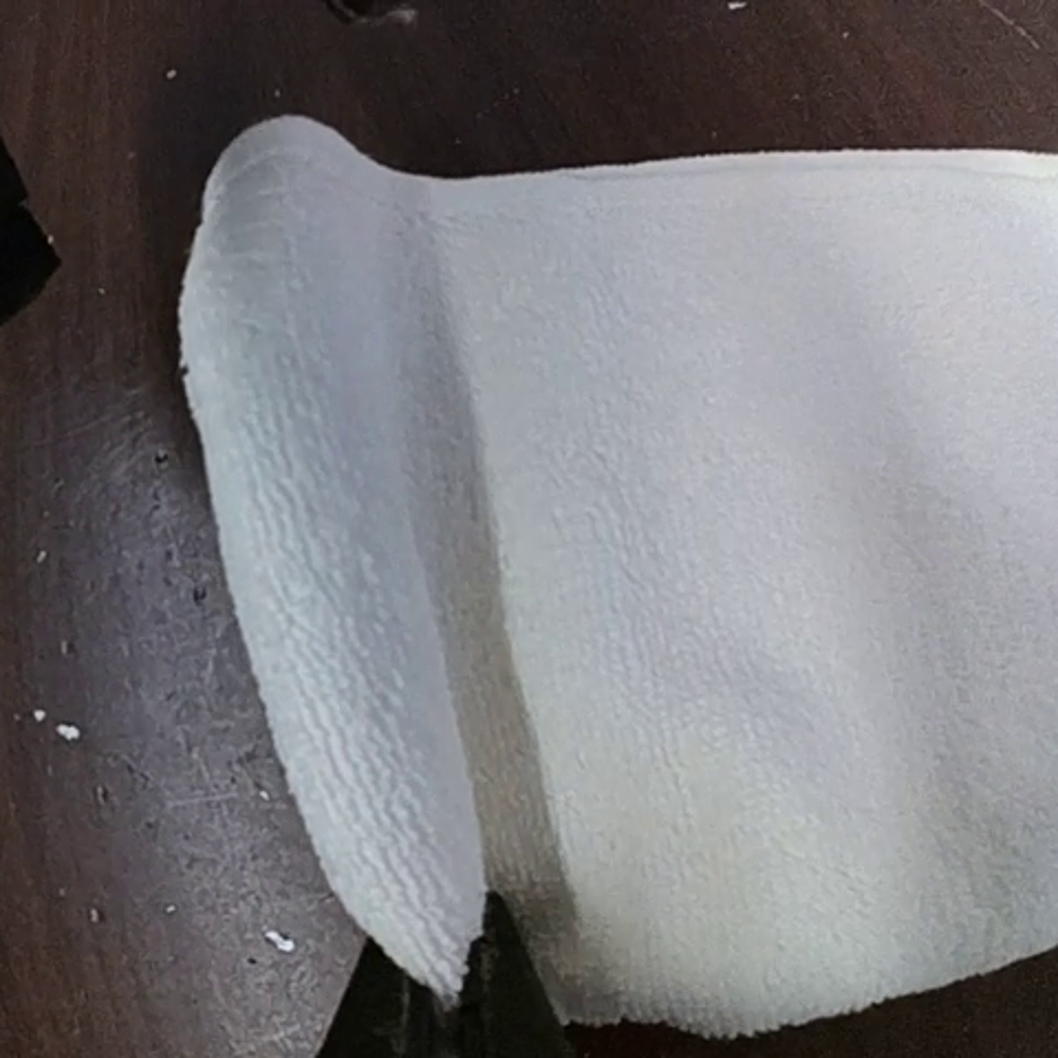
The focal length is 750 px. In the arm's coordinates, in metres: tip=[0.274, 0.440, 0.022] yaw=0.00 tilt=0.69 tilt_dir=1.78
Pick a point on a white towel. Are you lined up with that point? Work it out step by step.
White towel: at (671, 505)
Where the gripper would land if it went straight down: (446, 924)
Gap right in the image: about 0.032 m
Gap up in the image: about 0.055 m
Image right, in the arm's axes = (cos(yaw), sin(yaw)) = (cos(0.00), sin(0.00)) = (1.000, 0.000)
Image up, in the arm's axes = (-sin(yaw), cos(yaw)) = (0.000, 1.000)
Move = gap right * image right + gap up * image up = 0.032 * (1.000, 0.000) + 0.055 * (0.000, 1.000) = (0.032, 0.055) m
Goal = tip + move = (0.274, 0.440) + (0.032, 0.055) = (0.306, 0.495) m
Length of the move = sqrt(0.032^2 + 0.055^2) = 0.064 m
Lined up (within 0.02 m)? 0.064 >= 0.02, so no
